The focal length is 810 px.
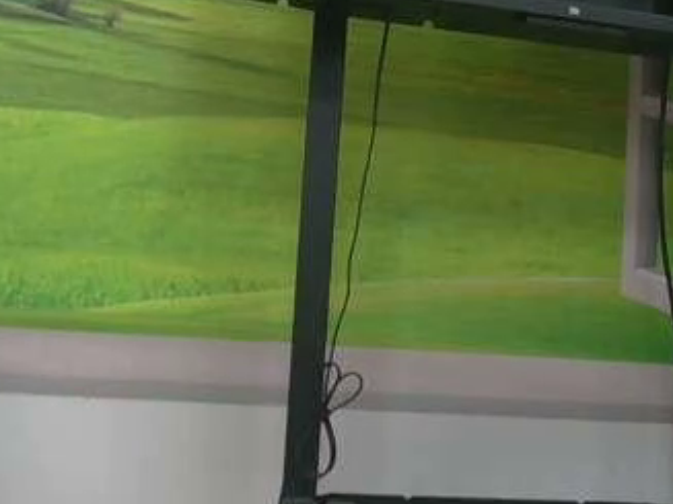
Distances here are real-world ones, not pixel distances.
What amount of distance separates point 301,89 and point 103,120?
0.851 feet

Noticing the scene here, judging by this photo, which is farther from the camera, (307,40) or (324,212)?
(307,40)

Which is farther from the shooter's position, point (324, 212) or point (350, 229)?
point (350, 229)

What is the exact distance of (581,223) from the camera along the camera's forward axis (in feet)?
3.640

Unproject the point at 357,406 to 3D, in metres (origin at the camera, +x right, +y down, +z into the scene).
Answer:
(0.028, 0.209, 1.081)

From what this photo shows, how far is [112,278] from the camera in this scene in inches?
43.41

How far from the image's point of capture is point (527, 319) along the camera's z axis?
3.584ft

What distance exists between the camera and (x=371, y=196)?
1.116m

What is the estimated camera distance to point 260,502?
3.486 ft

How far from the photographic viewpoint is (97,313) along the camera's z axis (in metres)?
1.097

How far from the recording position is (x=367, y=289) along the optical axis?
3.610 ft

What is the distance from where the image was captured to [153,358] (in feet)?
3.573

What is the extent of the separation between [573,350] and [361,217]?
34.6 cm

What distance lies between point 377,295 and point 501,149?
0.875 ft

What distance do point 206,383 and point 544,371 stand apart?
45.6 cm

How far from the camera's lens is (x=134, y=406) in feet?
3.548

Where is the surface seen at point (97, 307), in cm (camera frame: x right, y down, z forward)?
(-30.6, 7.6, 109.8)

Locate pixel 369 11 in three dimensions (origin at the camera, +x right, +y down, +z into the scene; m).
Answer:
(0.040, -0.268, 0.945)

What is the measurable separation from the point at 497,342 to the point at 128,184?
53.1 centimetres

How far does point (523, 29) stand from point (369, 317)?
0.415 metres
